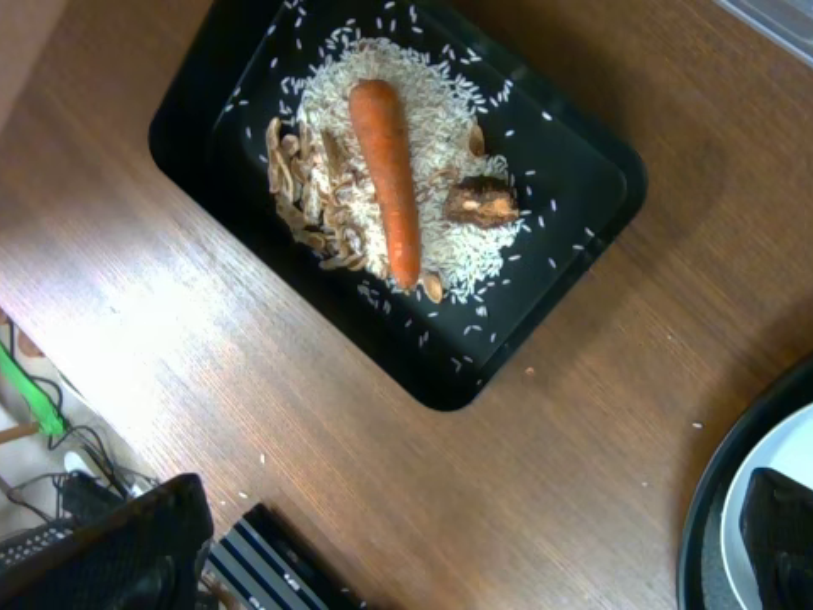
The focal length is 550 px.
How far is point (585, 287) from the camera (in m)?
0.337
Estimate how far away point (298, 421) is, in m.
0.405
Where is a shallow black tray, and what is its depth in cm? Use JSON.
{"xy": [226, 95], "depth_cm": 37.0}
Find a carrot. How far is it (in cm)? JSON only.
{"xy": [375, 107], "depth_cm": 31.9}
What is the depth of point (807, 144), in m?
0.295
